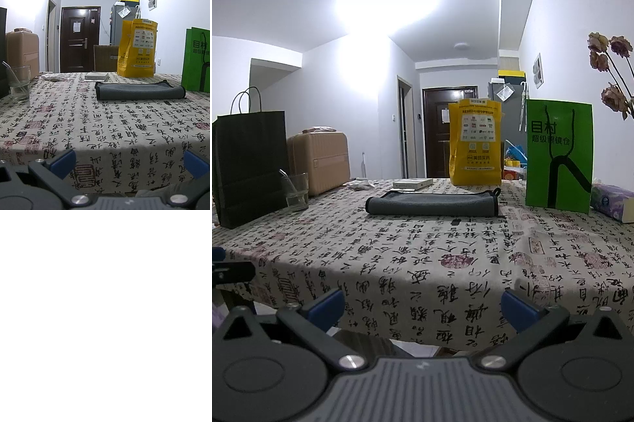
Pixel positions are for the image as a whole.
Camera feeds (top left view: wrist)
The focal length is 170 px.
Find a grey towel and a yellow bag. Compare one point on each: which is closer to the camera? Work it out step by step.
Grey towel: pixel (139, 92), depth ≈ 51.1 cm
Yellow bag: pixel (136, 48), depth ≈ 80.5 cm
Comparison: 51.1 < 80.5
Closer to the camera: grey towel
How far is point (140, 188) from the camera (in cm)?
30.7
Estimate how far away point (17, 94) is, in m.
0.442
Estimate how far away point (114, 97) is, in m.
0.497
